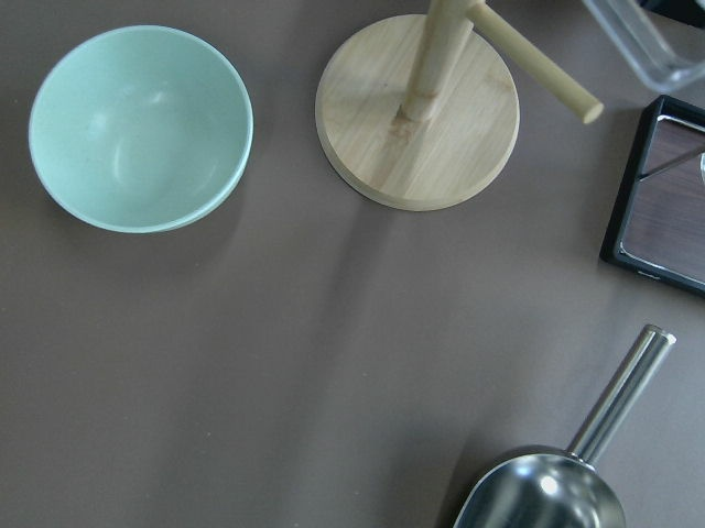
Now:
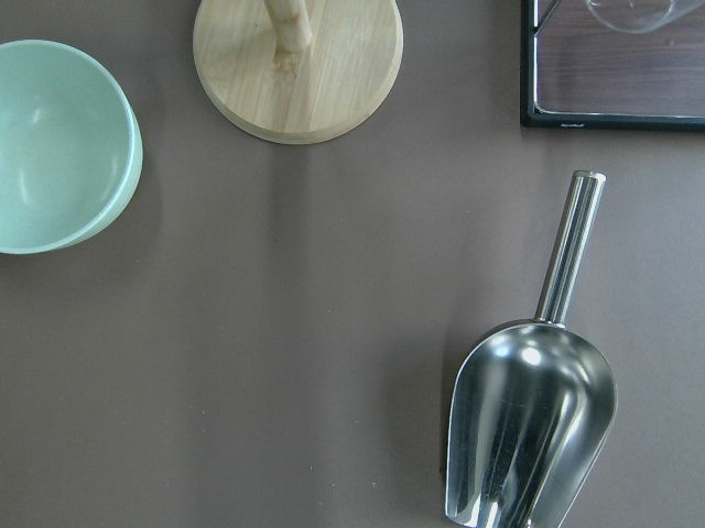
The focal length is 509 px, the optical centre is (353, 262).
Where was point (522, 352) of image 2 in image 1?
[541, 479]
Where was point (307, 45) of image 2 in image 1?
[428, 119]
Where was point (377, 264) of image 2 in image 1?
[425, 344]
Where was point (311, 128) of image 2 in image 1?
[406, 195]
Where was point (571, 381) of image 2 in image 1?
[580, 524]
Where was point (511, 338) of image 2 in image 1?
[537, 462]
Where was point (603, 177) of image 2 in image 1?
[673, 339]
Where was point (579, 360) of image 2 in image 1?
[597, 507]
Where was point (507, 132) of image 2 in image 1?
[584, 260]
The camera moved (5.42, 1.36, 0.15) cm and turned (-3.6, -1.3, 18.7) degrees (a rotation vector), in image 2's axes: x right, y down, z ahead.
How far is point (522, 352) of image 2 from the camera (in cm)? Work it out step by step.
Same point in image 1: (541, 479)
Lens distortion: small
Corrected for the turn = (541, 479) rotated by (3.6, 1.3, -18.7) degrees = (604, 373)
Shift in x = 604 - 522 = 82 px
Pixels from centre = 604 - 353 = 251 px
Depth = (focal length · move right - pixels from centre · move ahead) / shift = (509 · 5.42 - 251 · 0.15) / 82 = (2758.78 - 37.65) / 82 = 2721.13 / 82 = 33.2 cm
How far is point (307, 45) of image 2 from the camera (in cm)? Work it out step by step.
Same point in image 1: (428, 119)
Lens distortion: small
Corrected for the turn = (428, 119) rotated by (3.6, 1.3, -18.7) degrees = (385, 65)
Shift in x = 385 - 307 = 78 px
Pixels from centre = 385 - 353 = 32 px
Depth = (focal length · move right - pixels from centre · move ahead) / shift = (509 · 5.42 - 32 · 0.15) / 78 = (2758.78 - 4.8) / 78 = 2753.98 / 78 = 35.3 cm
